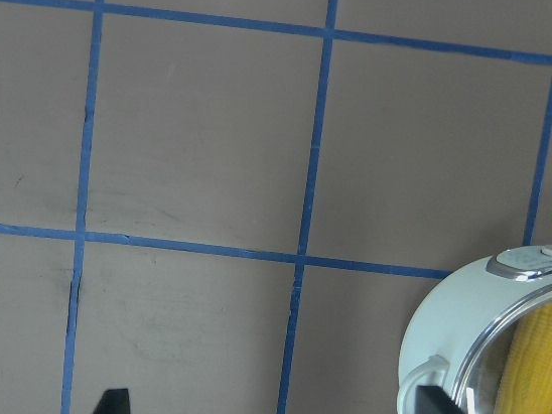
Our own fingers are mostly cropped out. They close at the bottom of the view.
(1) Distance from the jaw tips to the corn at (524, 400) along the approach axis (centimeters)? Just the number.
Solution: 25.9
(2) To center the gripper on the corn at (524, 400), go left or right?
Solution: right
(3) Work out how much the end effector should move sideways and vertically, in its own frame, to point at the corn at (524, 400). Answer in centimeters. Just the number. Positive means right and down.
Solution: [25.9, 12.9]
